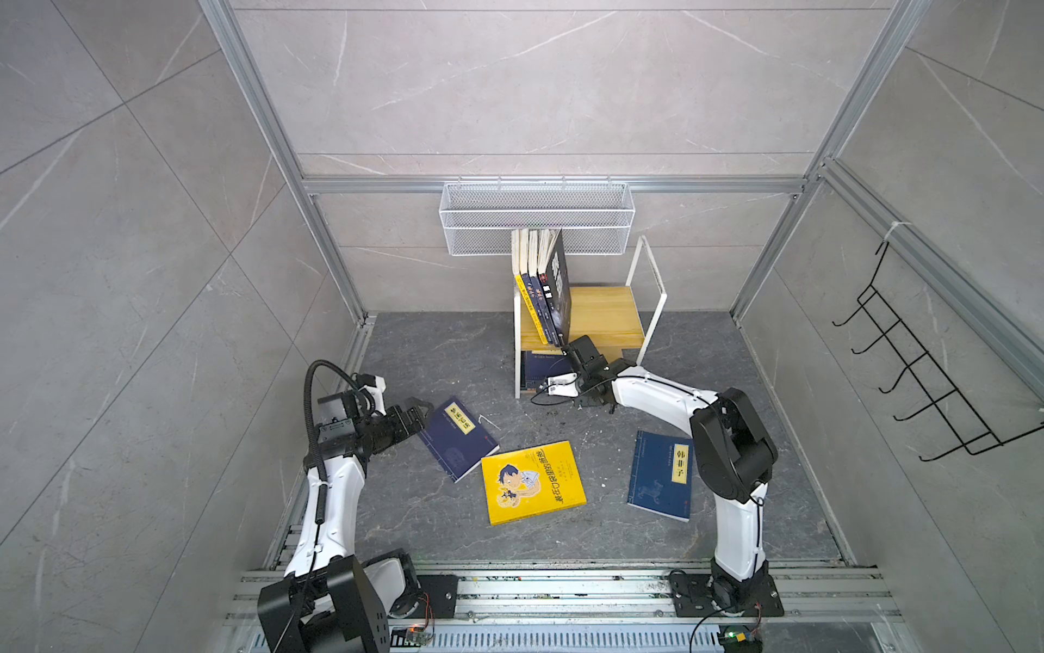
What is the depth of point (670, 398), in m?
0.597
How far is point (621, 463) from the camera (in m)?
0.922
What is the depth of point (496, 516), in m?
0.838
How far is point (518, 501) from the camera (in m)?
0.854
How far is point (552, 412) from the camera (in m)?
1.012
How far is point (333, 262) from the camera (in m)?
1.081
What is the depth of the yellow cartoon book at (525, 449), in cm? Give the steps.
Actual span ≈ 20.7 cm
Edges: (481, 457), (569, 441)
Apparent span = sqrt((569 - 481)^2 + (457 - 441)^2) = 89 px
Focal length ≈ 400 px
Distance = focal length * actual span / apparent span = 400 * 20.7 / 89 = 93.0 cm
